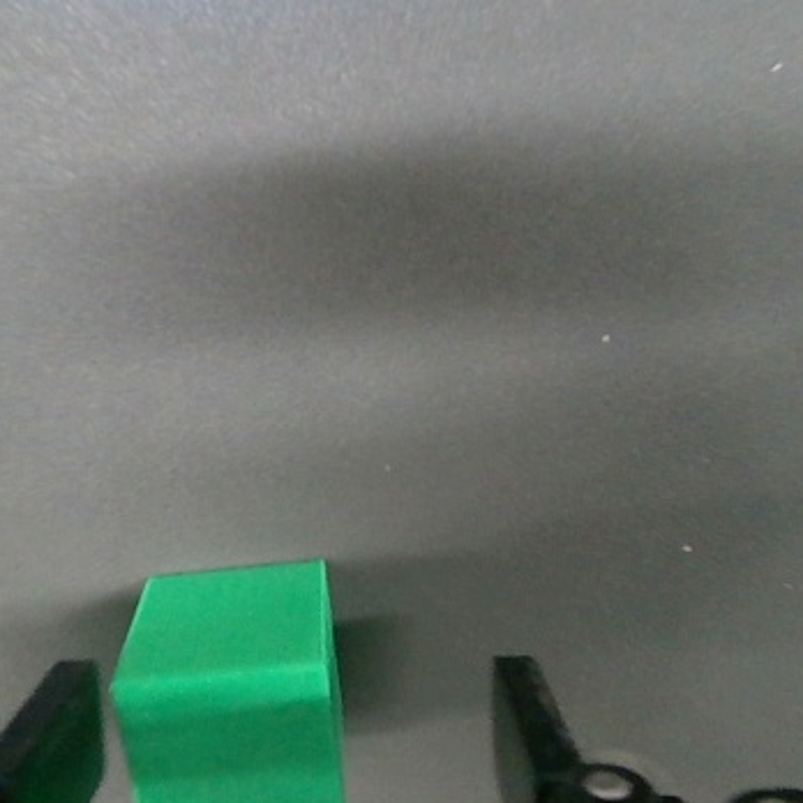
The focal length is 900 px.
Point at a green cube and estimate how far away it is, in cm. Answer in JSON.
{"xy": [229, 707], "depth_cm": 13.9}
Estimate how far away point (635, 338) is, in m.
0.16
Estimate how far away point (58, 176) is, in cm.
14.9
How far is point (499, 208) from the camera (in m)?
0.15
